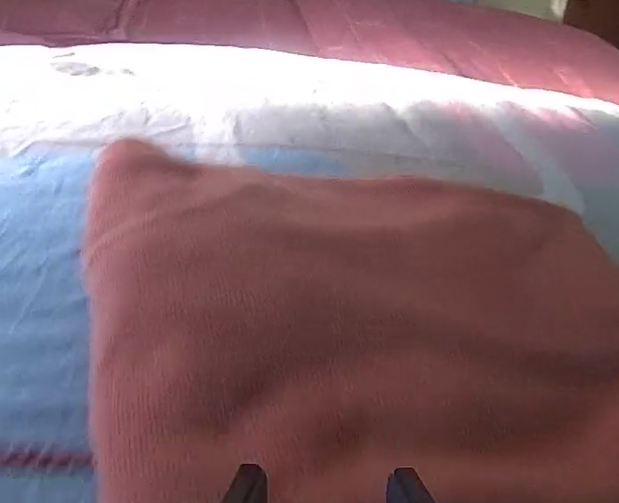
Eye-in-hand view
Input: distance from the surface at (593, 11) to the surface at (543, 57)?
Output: approximately 1.61 m
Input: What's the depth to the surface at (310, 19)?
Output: approximately 1.65 m
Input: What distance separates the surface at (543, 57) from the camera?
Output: approximately 1.61 m
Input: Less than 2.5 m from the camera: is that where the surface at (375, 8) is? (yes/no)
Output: yes
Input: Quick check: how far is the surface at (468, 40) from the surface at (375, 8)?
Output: approximately 0.27 m
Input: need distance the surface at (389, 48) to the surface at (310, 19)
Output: approximately 0.32 m
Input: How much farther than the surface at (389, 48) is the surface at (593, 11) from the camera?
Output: approximately 1.47 m
